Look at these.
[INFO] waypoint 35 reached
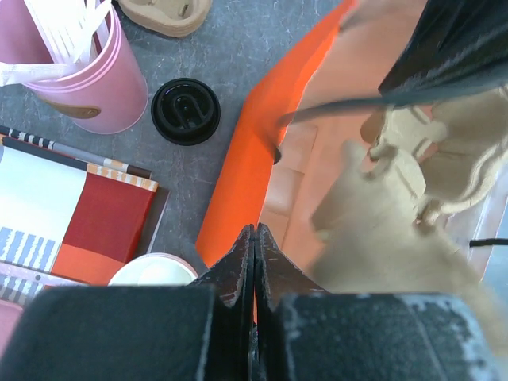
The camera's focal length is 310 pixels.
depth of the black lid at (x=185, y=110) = 39.5 cm.
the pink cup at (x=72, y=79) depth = 25.0 cm.
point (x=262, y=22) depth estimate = 44.3 cm.
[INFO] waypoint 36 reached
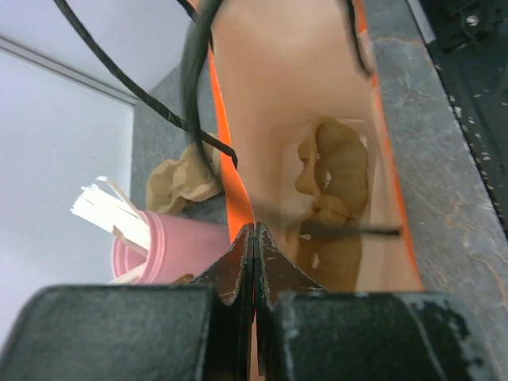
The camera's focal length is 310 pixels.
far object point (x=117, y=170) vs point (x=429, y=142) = Point (x=117, y=170).
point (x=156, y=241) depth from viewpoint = 39.8 cm.
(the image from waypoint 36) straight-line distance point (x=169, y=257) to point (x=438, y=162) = 34.0 cm.
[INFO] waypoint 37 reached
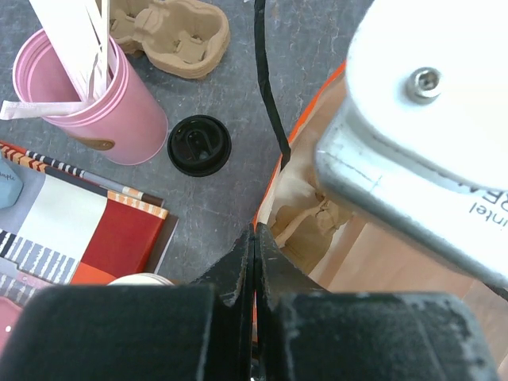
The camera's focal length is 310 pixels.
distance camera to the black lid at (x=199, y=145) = 42.4 cm.
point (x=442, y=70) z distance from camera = 4.7 cm.
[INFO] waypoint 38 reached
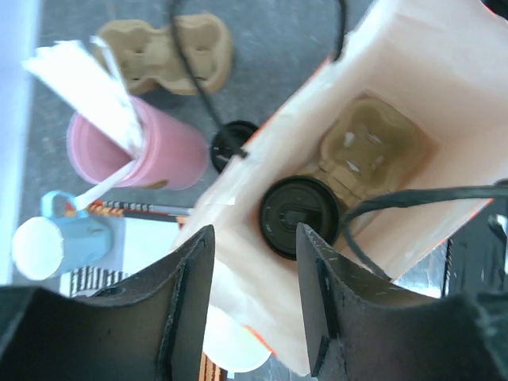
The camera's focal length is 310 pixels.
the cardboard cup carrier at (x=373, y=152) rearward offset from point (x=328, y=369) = 31.3 cm.
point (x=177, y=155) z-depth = 39.0 cm.
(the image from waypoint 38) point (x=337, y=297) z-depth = 7.6 cm.
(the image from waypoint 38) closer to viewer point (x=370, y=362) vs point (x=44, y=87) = Point (x=370, y=362).
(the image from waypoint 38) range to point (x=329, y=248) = 11.3 cm.
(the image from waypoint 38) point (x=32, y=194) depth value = 56.0 cm.
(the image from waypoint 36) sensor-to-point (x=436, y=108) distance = 34.5 cm.
